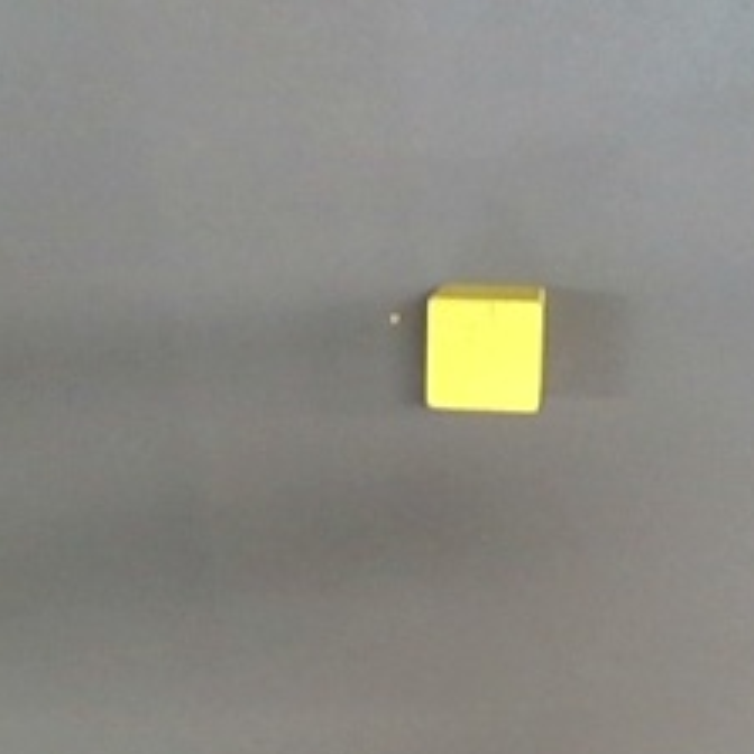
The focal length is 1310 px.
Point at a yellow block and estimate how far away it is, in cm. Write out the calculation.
Pixel: (479, 328)
Endpoints: (484, 287), (484, 408)
Span in pixels = 408 - 287 = 121 px
Real span: about 5.3 cm
Depth = focal length * real span / span in pixels = 1310 * 5.3 / 121 = 57.4 cm
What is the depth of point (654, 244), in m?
0.605
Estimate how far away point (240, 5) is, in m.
0.598
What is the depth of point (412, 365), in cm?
62.4
